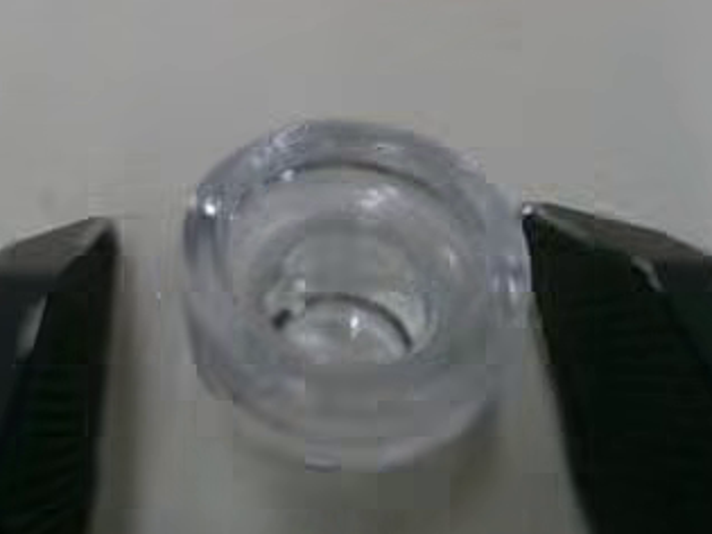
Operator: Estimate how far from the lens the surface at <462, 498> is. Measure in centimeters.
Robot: Roughly 8.9 centimeters
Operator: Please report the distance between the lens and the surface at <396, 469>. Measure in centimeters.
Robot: Roughly 9.1 centimeters
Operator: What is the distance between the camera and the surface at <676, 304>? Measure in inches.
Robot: Roughly 3.0 inches
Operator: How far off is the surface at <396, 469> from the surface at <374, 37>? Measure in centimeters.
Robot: Roughly 6.8 centimeters
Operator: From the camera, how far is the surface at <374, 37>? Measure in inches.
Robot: Roughly 5.2 inches
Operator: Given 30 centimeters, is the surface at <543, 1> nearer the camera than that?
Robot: Yes
